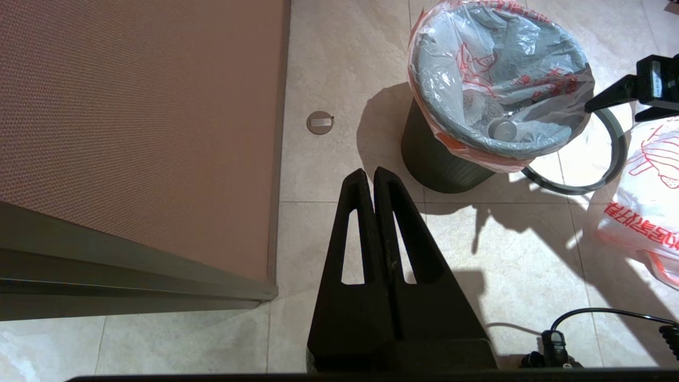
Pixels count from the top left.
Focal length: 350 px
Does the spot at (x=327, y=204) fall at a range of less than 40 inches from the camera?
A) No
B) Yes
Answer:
B)
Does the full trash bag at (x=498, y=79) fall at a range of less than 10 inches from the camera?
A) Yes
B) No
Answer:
B)
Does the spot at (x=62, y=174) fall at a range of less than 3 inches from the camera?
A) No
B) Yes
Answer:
A)
